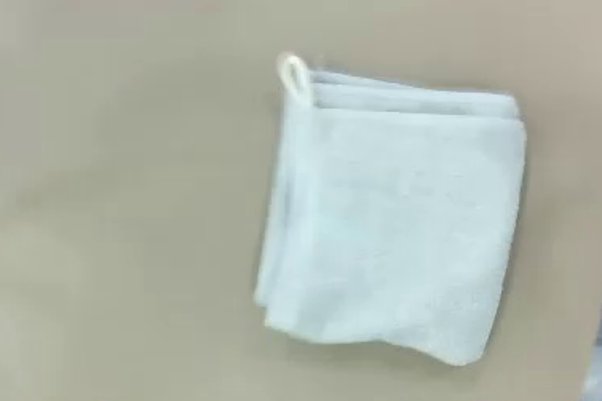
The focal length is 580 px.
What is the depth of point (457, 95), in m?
0.383
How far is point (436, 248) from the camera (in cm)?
38.2
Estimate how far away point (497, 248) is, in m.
0.372
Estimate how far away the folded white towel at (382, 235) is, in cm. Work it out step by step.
Real span ≈ 18.3 cm
Edges: (365, 341), (407, 85)
Span in the image = √((407 - 365)² + (341 - 85)²) = 259 px
Depth = focal length · real span / span in the image = 580 · 18.3 / 259 = 41.0 cm
